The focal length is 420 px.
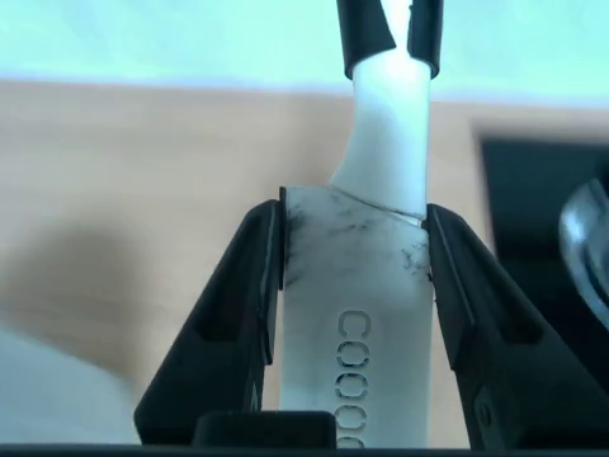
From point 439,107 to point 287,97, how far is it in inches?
8.36

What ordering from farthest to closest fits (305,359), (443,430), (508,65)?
(508,65) → (443,430) → (305,359)

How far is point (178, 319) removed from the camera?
41.7 centimetres

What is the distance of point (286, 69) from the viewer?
0.554 m

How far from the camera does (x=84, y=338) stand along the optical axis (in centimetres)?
41.5

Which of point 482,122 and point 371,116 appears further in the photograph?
point 482,122

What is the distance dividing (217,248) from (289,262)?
35.7cm

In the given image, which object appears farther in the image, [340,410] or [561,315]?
[561,315]

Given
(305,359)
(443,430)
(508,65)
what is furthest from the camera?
(508,65)

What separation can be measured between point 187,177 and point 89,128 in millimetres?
200

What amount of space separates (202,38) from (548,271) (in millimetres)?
498

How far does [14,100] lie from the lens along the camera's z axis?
0.662 meters

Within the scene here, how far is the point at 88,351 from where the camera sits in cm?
40.7

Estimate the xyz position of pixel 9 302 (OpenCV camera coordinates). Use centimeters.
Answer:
(-31.1, 7.8, 44.9)

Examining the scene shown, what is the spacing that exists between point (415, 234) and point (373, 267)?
1.6 centimetres

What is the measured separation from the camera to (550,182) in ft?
1.620

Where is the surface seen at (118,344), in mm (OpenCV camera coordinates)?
(-179, 112, 407)

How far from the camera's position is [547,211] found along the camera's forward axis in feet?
1.542

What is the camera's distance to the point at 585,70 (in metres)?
0.494

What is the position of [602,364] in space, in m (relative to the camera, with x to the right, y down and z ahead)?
(0.273, 0.126, 0.367)

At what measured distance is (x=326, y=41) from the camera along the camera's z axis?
514 mm

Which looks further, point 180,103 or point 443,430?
point 180,103

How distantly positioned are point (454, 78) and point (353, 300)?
19.60 inches
